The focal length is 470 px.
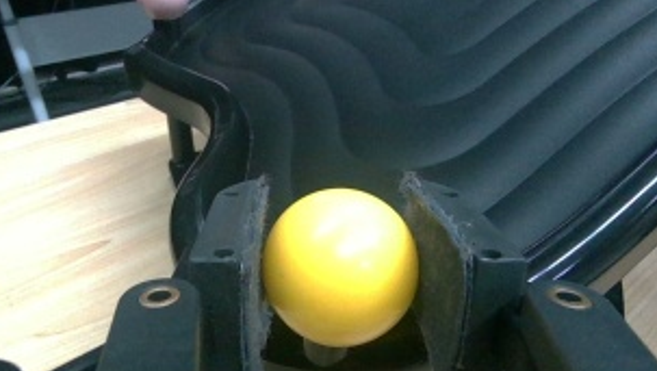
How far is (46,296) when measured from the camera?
0.804ft

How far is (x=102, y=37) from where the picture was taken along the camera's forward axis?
1.554 m

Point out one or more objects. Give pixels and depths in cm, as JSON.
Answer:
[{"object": "yellow knob", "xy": [339, 265], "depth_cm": 8.1}]

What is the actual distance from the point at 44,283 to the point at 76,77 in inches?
77.30

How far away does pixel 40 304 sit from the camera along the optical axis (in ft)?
0.788

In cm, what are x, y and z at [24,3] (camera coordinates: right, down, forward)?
(-100.3, -60.3, 150.2)

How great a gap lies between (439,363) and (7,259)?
0.282 metres

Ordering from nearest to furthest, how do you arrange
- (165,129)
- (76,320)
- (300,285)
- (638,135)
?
(300,285) → (638,135) → (76,320) → (165,129)

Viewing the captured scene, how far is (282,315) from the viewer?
8.6 cm

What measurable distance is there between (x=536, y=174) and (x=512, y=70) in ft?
0.154

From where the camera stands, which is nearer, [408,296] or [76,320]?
[408,296]

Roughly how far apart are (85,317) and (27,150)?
20.4 centimetres

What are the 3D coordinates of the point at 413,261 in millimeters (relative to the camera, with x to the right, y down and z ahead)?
(16, 14, 89)

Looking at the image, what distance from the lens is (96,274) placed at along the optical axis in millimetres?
261

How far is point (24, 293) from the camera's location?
24.5 centimetres

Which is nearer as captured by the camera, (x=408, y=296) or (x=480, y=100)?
(x=408, y=296)

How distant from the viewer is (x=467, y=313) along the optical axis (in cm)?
7.3

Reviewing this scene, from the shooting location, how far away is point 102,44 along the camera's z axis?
1.565 m
